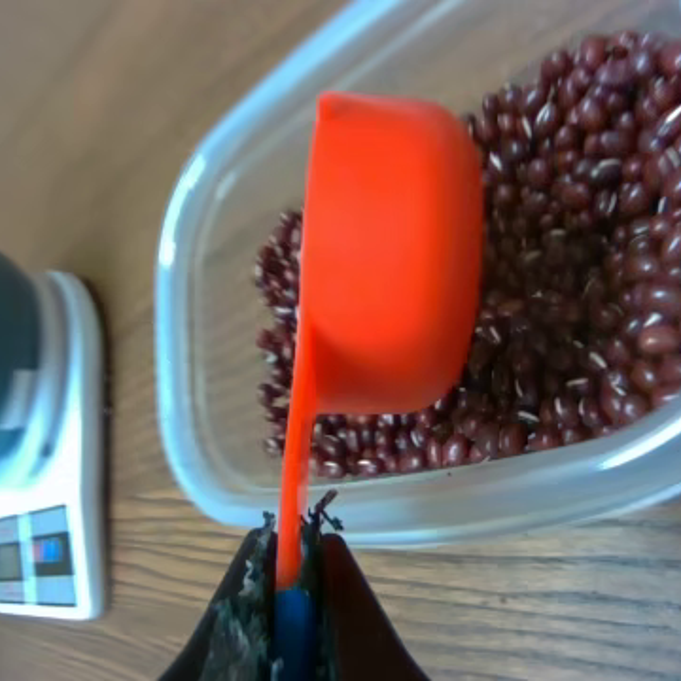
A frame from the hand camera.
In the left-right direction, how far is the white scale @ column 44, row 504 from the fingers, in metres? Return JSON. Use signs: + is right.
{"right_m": -0.159}
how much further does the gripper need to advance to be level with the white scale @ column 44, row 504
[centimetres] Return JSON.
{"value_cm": 21.6}
